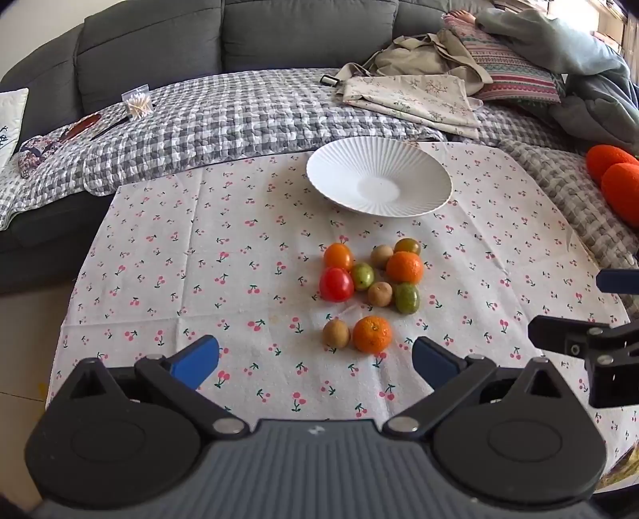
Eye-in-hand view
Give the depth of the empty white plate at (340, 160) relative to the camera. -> About 17.8 inches.
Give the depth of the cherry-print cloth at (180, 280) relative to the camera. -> About 13.3 inches.
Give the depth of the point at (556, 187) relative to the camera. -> About 15.8 inches.
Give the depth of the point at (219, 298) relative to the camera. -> About 12.6 inches.
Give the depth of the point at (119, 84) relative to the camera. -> About 28.1 inches.
